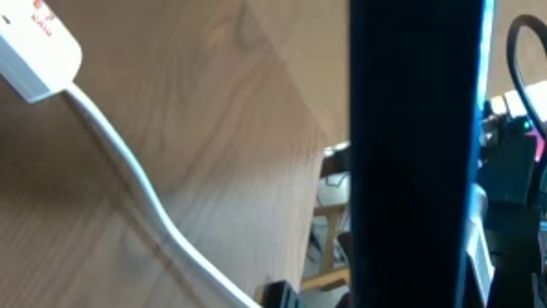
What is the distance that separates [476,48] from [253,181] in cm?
69.7

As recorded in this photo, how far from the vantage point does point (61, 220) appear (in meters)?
0.47

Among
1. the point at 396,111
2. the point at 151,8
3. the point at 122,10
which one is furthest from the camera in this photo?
the point at 151,8

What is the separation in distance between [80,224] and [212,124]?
24.2cm

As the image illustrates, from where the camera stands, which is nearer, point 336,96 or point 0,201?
point 0,201

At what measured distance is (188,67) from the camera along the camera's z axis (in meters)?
0.69

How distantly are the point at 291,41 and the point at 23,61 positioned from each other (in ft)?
1.66

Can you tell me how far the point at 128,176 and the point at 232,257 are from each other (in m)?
0.16

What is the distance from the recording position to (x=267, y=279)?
70.1 cm

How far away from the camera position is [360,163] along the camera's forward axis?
5.4cm

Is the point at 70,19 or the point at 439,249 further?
the point at 70,19

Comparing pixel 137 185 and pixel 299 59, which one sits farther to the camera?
pixel 299 59

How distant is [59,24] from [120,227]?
16.5cm

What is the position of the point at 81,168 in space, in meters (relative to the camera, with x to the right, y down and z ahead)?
(-0.145, 0.011, 0.505)

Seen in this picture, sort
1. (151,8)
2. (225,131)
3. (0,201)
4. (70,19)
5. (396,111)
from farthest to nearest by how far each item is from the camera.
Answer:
(225,131) > (151,8) > (70,19) > (0,201) > (396,111)

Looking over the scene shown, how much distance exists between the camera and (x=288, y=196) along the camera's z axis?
0.81 m

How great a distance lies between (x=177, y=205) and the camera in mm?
596

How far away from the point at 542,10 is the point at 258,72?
0.40 metres

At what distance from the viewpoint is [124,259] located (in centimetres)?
51.5

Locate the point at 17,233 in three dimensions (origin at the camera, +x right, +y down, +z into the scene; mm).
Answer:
(-165, 52, 437)

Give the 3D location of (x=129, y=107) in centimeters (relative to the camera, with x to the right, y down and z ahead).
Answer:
(-12.5, -4.2, 57.7)

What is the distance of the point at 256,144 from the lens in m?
0.78

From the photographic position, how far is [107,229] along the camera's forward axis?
0.51m
